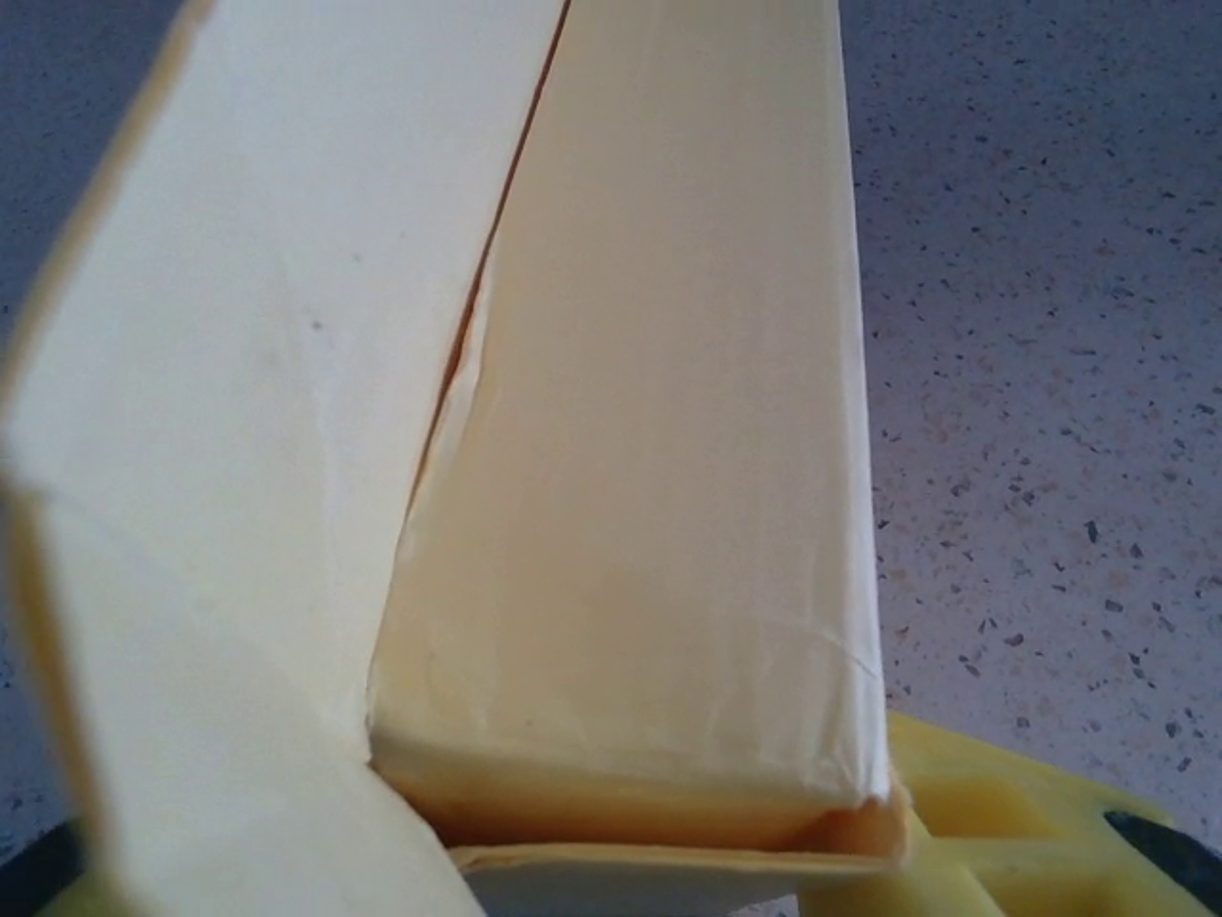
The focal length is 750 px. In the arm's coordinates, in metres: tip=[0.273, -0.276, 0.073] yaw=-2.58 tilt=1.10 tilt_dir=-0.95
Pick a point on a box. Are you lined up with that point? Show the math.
Box: pixel (650, 480)
Where the gripper would land, going straight down: (621, 730)
Error right in the image ~ 0.006 m
Error up in the image ~ 0.017 m
Image right, in the arm's axes = (cos(yaw), sin(yaw)) = (cos(-2.58), sin(-2.58)) = (-0.846, -0.533)
Image up, in the arm's axes = (-sin(yaw), cos(yaw)) = (0.533, -0.846)
Move = error right * image right + error up * image up = 0.006 * (-0.846, -0.533) + 0.017 * (0.533, -0.846) = (0.004, -0.018) m
Goal = tip + move = (0.273, -0.276) + (0.004, -0.018) = (0.277, -0.294) m
Distance to move = sqrt(0.004**2 + (-0.018)**2) = 0.018 m
Lined up (within 0.02 m)? 0.018 < 0.02, so yes
